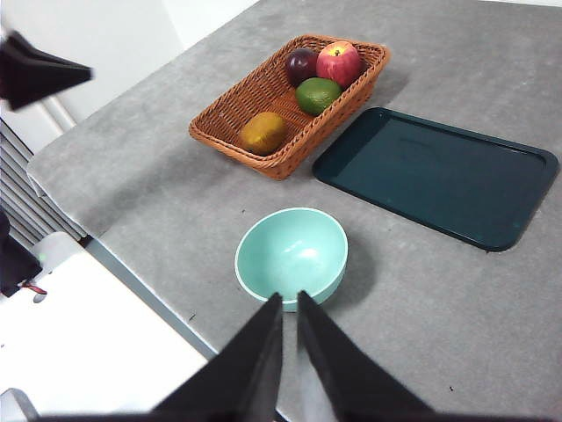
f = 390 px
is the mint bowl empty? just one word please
yes
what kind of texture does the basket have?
it has a woven, wicker-like texture.
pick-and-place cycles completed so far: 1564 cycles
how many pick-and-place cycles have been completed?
1564 cycles
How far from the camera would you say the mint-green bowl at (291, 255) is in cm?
45.1 centimetres.
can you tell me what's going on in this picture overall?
a grey speckled table holds a brown basket of fruit, a flat dark tray and a mint-green bowl. the black gripper fingers reach in from the bottom edge, and there's another blurry dark thing at the left. nothing seems to be held right now.
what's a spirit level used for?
it's used to check whether a surface is perfectly horizontal or vertical.
